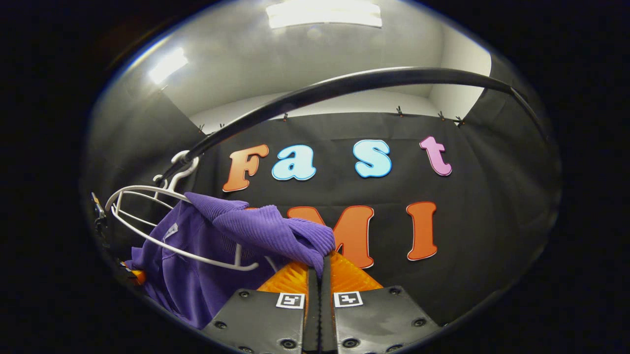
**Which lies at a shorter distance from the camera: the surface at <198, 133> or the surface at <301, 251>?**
The surface at <301, 251>

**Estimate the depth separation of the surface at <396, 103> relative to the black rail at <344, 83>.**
Approximately 1.211 m

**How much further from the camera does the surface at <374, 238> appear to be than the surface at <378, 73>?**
Approximately 0.515 m

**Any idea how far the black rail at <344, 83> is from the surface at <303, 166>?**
Approximately 0.728 m

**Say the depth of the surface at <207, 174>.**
Approximately 0.875 m

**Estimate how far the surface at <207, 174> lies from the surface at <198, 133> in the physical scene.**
Approximately 0.487 m

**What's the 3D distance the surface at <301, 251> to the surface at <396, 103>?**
Approximately 1.774 m

